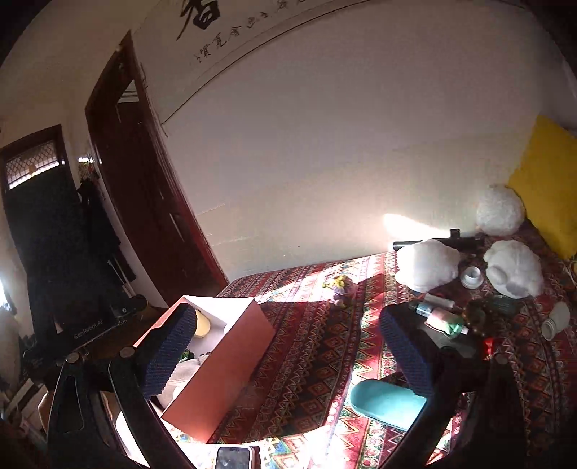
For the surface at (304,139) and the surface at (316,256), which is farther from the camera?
the surface at (316,256)
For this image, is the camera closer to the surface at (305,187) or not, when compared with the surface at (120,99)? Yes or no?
yes
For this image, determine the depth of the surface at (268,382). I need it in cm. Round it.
roughly 40 cm
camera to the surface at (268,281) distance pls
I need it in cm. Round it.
roughly 82 cm
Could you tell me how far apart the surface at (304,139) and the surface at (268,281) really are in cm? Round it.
roughly 52 cm
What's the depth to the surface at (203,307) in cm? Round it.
roughly 61 cm
